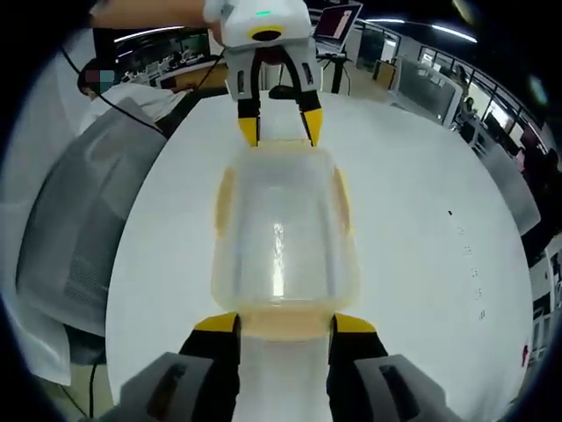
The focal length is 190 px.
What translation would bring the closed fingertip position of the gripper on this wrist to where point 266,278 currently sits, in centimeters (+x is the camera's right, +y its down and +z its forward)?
(-2.7, 0.0, 5.5)

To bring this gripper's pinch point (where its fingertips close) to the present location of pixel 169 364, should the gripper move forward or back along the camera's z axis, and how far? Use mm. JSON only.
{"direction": "back", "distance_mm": 81}

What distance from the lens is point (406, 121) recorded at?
44.5 cm

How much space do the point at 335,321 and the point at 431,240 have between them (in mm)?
245

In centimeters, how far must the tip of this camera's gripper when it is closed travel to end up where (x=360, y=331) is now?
5.9

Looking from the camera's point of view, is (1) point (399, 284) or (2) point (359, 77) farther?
(2) point (359, 77)

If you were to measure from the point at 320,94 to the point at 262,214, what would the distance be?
0.509m

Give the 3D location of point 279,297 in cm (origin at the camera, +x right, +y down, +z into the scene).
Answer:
(-0.2, 7.1, 16.7)

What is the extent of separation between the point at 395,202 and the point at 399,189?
0.039 meters

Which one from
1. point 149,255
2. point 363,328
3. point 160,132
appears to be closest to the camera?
point 363,328

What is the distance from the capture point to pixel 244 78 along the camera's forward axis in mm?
149

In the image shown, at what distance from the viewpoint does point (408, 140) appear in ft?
1.229

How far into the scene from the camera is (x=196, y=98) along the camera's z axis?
0.722 m

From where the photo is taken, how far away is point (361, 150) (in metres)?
0.324

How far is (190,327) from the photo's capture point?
0.541ft

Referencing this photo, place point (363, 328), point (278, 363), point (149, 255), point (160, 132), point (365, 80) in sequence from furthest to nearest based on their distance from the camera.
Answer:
point (365, 80) → point (160, 132) → point (149, 255) → point (278, 363) → point (363, 328)

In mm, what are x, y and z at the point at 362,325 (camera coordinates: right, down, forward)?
(43, 55, 82)

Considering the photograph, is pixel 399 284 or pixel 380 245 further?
pixel 380 245

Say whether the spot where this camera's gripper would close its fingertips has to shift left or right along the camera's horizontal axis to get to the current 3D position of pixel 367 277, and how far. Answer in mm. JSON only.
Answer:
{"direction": "right", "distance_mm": 91}

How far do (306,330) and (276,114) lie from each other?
43.7 cm

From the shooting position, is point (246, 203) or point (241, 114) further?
point (246, 203)

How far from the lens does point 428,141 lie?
39.0 cm

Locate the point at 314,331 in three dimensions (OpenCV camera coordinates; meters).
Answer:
(0.022, 0.071, 0.105)

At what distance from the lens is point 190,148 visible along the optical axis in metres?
0.325

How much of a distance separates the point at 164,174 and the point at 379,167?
403 millimetres

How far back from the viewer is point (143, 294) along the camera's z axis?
17.8 cm

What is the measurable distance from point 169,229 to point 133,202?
0.479ft
